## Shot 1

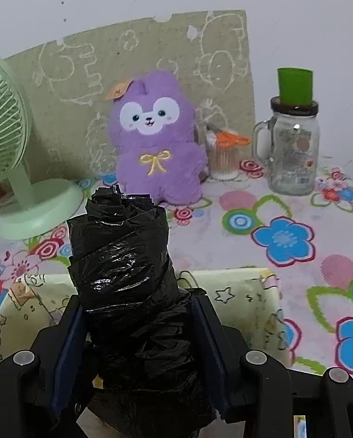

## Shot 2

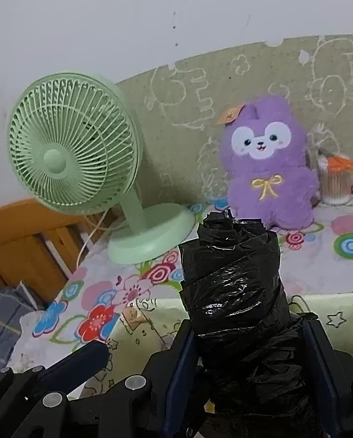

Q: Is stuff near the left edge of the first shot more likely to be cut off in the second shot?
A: no
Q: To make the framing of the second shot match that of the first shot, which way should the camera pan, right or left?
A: right
